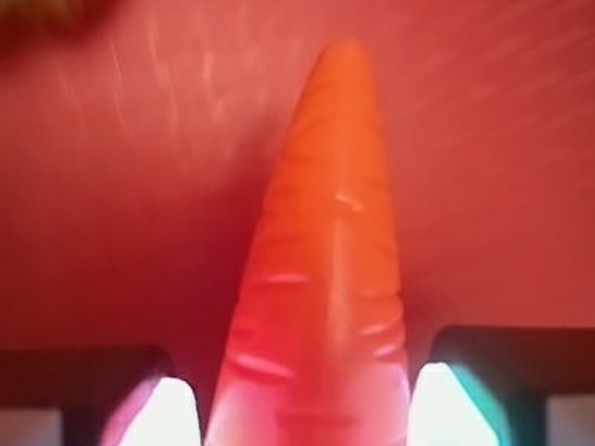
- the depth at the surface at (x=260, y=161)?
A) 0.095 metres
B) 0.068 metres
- A)
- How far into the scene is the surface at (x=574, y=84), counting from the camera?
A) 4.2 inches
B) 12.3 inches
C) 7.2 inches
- A)
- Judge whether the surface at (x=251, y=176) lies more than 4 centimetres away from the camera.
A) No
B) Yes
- B)
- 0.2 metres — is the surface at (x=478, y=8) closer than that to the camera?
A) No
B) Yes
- B)
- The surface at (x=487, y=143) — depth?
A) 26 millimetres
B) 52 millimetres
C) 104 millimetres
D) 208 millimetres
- C)
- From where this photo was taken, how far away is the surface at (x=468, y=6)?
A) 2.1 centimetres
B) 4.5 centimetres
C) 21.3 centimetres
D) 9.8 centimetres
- D)
